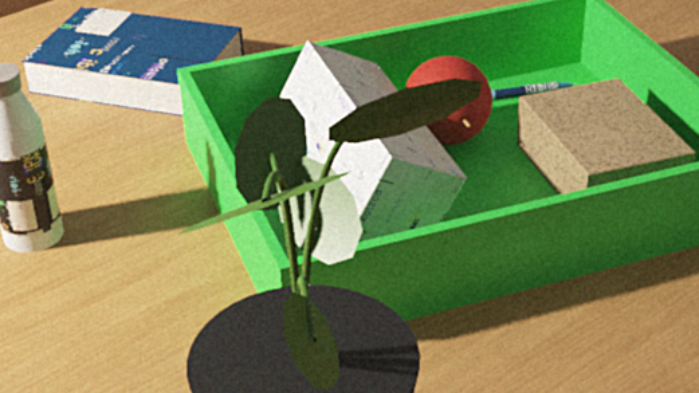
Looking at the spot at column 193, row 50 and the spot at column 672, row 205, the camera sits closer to the spot at column 672, row 205.
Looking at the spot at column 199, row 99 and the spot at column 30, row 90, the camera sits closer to the spot at column 199, row 99.
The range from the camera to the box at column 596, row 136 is 100.9 cm.
